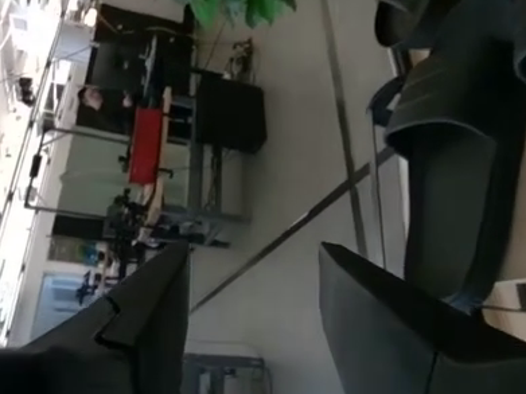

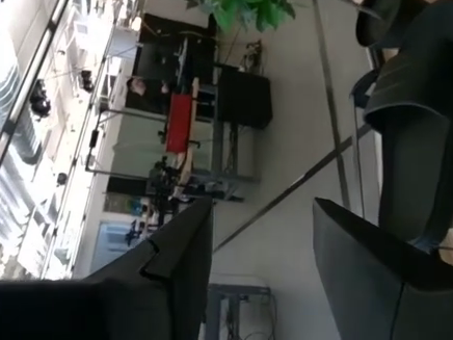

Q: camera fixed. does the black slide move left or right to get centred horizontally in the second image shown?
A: left
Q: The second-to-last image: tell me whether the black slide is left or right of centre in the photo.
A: right
